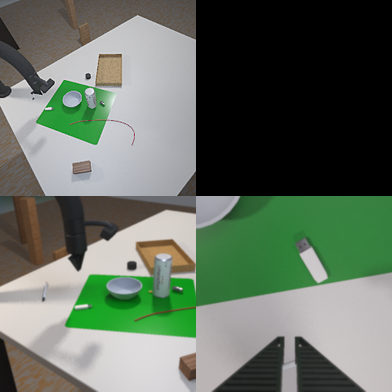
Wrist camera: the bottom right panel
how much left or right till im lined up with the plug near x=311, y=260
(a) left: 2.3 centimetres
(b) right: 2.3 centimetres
(b)
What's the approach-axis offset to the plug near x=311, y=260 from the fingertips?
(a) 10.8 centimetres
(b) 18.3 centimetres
(a)
